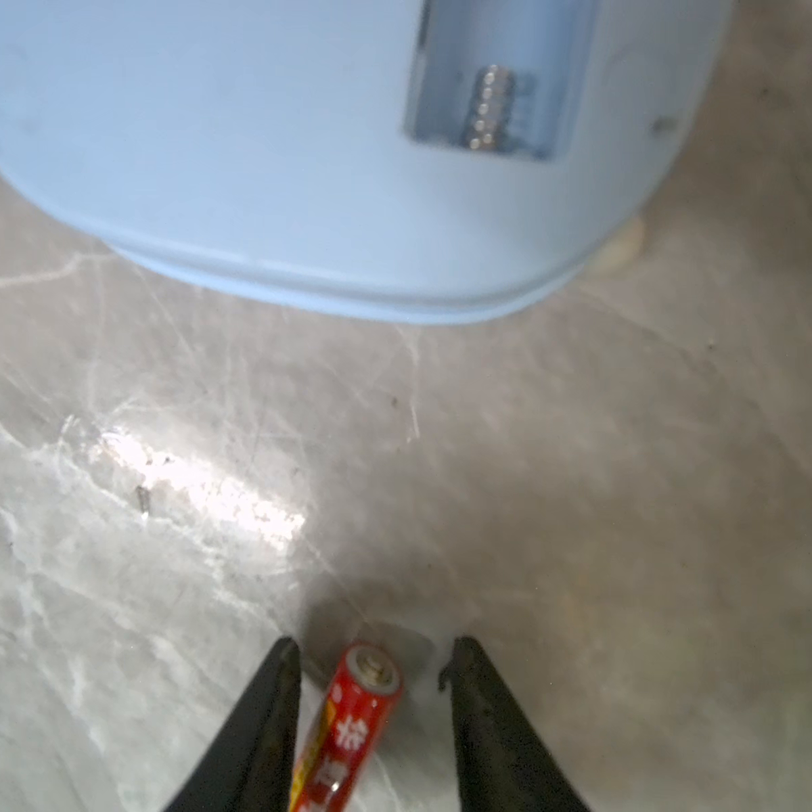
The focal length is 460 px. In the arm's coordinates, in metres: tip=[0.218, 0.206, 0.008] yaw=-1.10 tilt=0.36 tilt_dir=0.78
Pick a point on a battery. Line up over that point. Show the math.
Battery: pixel (356, 718)
Where the gripper would land: (373, 665)
Error right in the picture ≈ -0.003 m
Error up in the picture ≈ -0.008 m
Picture right, in the arm's axes = (cos(yaw), sin(yaw)) = (cos(-1.10), sin(-1.10)) = (0.454, -0.891)
Picture up, in the arm's axes = (-sin(yaw), cos(yaw)) = (0.891, 0.454)
Move = error right · picture right + error up · picture up = -0.003 · (0.454, -0.891) + (-0.008) · (0.891, 0.454) = (-0.008, -0.001) m
Goal = tip + move = (0.218, 0.206) + (-0.008, -0.001) = (0.210, 0.205) m
Distance to move = √((-0.008)² + (-0.001)²) = 0.008 m
Lined up before moving (within 0.02 m)? 0.008 < 0.02, so yes
